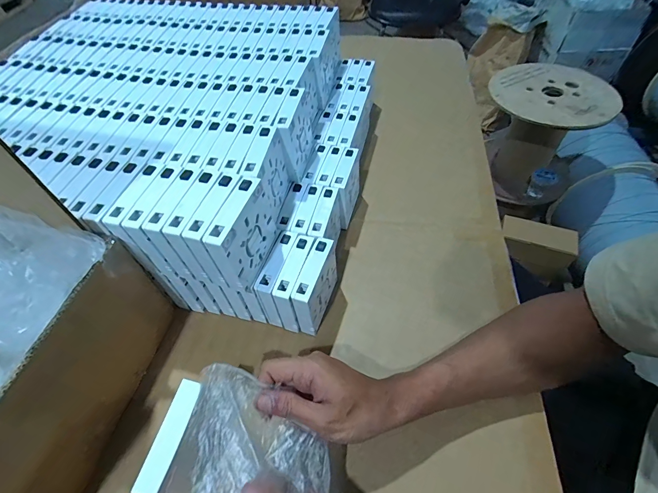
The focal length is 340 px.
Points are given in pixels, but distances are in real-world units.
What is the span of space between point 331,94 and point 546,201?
875 mm

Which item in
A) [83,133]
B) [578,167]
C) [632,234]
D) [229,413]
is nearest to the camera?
[229,413]

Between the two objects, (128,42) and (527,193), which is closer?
(128,42)

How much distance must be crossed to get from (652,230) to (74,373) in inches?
55.01

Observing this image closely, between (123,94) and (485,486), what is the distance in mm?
614

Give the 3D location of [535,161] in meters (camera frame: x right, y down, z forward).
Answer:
(0.662, -0.272, 1.094)

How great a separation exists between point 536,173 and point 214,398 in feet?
3.684

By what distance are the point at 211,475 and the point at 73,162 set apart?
34.2cm

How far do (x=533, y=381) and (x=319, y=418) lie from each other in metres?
0.209

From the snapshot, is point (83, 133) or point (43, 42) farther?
point (43, 42)

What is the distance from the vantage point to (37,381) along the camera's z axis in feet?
0.887

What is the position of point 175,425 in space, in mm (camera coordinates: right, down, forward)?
(-127, 149, 284)

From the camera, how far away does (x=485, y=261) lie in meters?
0.463

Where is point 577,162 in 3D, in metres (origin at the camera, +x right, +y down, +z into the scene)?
(0.882, -0.300, 1.213)

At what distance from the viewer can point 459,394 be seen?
0.316m

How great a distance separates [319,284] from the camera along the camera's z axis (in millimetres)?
389

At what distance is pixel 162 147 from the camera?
1.256 ft

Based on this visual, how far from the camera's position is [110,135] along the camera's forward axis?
0.398 metres

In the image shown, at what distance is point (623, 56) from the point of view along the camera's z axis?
1.504 m

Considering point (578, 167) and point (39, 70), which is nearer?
point (39, 70)

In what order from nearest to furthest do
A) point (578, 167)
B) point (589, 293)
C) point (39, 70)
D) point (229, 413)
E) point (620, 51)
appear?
point (229, 413), point (589, 293), point (39, 70), point (578, 167), point (620, 51)

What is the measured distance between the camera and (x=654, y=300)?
0.904 ft

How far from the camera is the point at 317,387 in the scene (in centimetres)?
29.4
